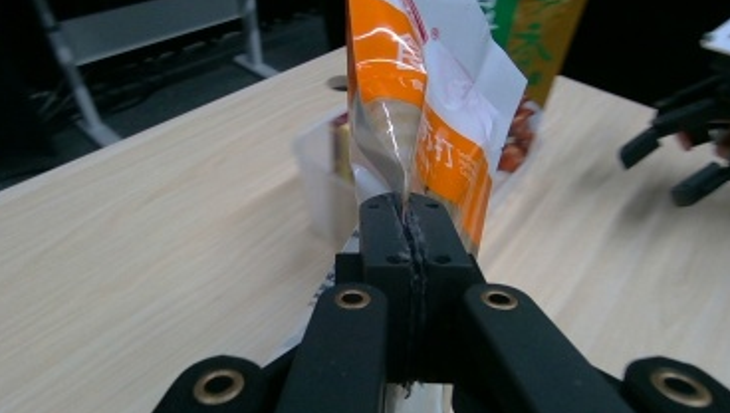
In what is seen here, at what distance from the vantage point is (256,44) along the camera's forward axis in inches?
79.12

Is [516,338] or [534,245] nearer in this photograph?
[516,338]

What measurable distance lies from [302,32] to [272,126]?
2171 mm

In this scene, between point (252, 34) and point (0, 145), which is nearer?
point (0, 145)

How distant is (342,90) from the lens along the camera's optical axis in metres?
0.596

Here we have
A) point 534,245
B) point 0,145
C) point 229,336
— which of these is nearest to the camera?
point 229,336

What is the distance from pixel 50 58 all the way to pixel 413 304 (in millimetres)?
2009

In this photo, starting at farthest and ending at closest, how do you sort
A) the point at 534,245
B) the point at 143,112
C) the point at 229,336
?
the point at 143,112 > the point at 534,245 > the point at 229,336

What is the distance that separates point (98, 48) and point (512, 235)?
1.672 m

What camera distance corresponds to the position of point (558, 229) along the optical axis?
0.413m

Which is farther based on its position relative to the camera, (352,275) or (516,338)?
(352,275)

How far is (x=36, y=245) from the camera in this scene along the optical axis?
37.1 centimetres

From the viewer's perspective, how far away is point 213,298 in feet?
1.117

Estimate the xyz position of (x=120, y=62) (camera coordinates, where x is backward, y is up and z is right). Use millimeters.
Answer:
(-1942, 658, -1120)

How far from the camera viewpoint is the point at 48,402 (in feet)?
0.909

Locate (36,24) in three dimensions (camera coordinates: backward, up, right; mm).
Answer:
(-1487, 639, -1155)

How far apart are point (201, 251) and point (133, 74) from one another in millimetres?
1988

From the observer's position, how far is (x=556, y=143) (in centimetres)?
51.8

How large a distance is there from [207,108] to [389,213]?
49.7 centimetres

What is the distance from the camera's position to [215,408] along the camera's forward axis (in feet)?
0.173

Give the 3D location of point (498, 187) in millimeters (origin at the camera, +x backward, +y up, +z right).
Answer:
(-452, 20, 140)

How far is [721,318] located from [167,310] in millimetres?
440

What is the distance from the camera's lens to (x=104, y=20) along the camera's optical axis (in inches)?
58.92
